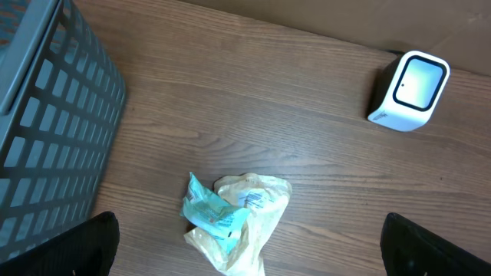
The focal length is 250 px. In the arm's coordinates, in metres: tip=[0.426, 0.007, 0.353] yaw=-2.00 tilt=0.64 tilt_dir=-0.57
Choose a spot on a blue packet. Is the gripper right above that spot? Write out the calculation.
Blue packet: pixel (220, 218)
Where the gripper would land: (225, 193)
Gap right in the picture ≈ -0.007 m
Gap up in the picture ≈ -0.035 m
Picture right, in the arm's axes = (cos(yaw), sin(yaw)) = (cos(-2.00), sin(-2.00)) = (-0.416, -0.909)
Picture up, in the arm's axes = (-sin(yaw), cos(yaw)) = (0.909, -0.416)
Move = gap right × picture right + gap up × picture up = -0.007 × (-0.416, -0.909) + (-0.035) × (0.909, -0.416) = (-0.029, 0.021) m
Goal = tip + move = (0.426, 0.007) + (-0.029, 0.021) = (0.397, 0.028) m
Distance to move = √((-0.029)² + 0.021²) = 0.036 m
Lined up (within 0.02 m)? 0.036 ≥ 0.02, so no
